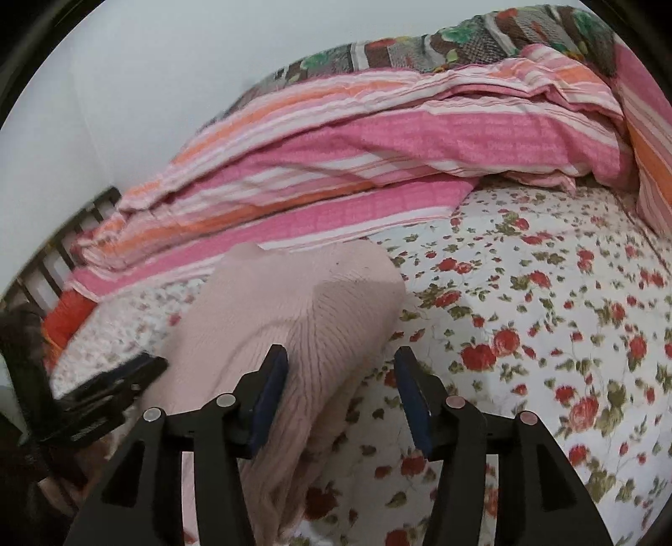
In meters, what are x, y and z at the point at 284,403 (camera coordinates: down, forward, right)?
(0.050, 0.101, -0.024)

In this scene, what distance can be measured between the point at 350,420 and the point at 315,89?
42.0cm

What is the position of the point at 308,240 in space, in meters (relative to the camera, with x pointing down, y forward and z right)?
(-0.059, 0.331, -0.043)

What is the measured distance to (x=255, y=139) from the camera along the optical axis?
12.56 inches

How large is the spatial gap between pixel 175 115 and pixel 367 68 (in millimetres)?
719

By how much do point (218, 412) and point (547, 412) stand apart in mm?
152

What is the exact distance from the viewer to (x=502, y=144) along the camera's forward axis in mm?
235

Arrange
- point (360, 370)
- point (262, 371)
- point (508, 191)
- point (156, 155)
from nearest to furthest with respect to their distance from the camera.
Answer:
point (262, 371) → point (360, 370) → point (508, 191) → point (156, 155)

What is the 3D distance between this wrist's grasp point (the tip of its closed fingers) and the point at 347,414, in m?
0.044

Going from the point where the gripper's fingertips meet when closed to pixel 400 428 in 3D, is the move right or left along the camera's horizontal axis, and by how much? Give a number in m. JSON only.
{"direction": "right", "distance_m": 0.031}

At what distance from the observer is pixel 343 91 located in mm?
291

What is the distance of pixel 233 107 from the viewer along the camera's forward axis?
15.94 inches

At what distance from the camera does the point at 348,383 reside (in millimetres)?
138

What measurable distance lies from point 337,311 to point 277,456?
0.084 m

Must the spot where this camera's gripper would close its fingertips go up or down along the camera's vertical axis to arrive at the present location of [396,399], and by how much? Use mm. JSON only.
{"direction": "down", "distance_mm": 31}

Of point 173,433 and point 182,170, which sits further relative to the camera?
point 182,170

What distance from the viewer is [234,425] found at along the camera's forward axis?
68 mm

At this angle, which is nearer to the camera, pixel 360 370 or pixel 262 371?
pixel 262 371

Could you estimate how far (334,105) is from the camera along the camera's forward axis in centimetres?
28.2

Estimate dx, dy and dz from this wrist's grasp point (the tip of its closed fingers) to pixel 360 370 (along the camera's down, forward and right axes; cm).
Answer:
(1.2, 1.4, 1.0)

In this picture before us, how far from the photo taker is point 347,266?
17.8cm

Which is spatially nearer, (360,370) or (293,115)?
(360,370)

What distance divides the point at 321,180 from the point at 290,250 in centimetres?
10.8

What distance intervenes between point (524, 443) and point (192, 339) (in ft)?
0.771

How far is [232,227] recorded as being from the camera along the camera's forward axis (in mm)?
434

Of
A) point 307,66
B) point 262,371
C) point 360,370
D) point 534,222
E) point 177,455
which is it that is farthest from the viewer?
point 307,66

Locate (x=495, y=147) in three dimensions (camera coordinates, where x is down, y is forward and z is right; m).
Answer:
(-0.169, 0.240, 0.186)
